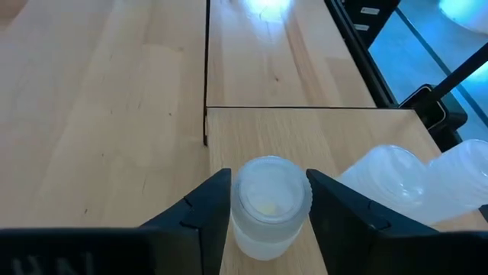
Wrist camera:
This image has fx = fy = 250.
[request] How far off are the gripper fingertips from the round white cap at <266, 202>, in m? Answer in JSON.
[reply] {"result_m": 0.013}
